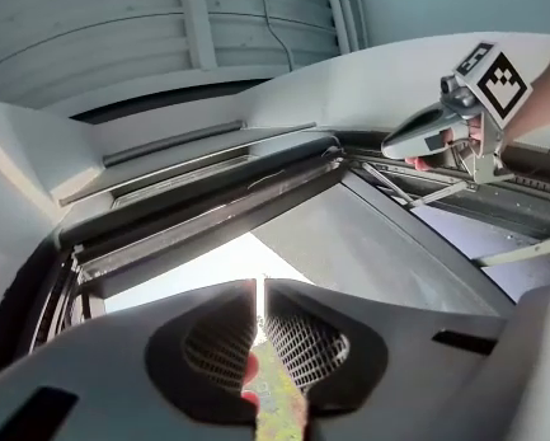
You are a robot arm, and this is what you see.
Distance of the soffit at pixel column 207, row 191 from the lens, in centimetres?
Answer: 34 cm.
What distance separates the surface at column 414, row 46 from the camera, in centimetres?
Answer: 26 cm.
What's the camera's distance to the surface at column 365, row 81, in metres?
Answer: 0.41 m.
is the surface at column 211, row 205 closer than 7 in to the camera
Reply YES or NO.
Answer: NO.
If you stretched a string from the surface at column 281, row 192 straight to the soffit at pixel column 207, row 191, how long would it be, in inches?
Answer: 6 in.
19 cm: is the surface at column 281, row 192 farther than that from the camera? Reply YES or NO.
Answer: YES.
